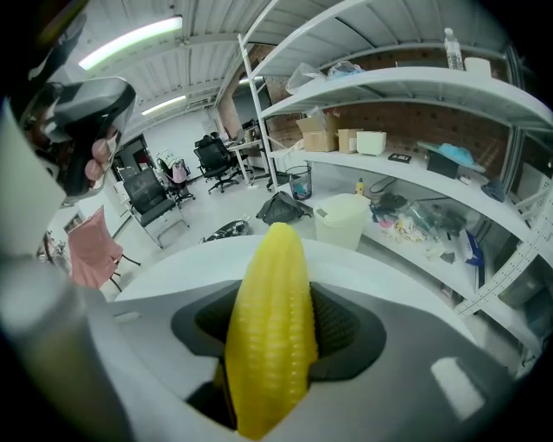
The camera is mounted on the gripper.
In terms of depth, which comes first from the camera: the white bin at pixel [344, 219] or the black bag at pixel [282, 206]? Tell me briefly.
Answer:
Looks like the white bin.
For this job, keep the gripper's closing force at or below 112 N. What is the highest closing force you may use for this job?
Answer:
The highest closing force allowed is 112 N.
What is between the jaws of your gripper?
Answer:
A yellow ear of corn is between the gripper's jaws.
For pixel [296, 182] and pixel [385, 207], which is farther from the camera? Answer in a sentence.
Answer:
Pixel [296, 182] is farther.
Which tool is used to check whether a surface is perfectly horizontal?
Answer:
A spirit level
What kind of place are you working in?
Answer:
An indoor workshop or office space
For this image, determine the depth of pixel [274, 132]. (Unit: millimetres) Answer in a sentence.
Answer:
The depth is 2020 millimetres.
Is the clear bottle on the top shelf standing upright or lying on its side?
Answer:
The bottle on the top shelf is standing upright.
